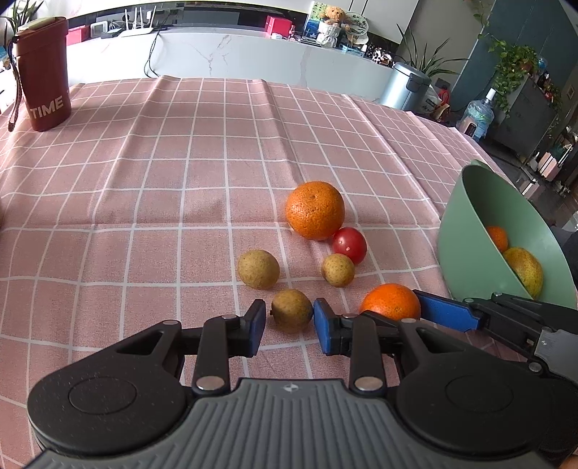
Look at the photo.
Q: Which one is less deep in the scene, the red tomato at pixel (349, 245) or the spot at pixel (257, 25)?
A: The red tomato at pixel (349, 245)
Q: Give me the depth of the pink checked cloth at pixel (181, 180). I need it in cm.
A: ~22.4 centimetres
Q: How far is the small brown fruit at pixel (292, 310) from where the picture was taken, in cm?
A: ~14.8 centimetres
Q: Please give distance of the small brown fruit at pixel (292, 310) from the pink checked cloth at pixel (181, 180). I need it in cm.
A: ~15.6 centimetres
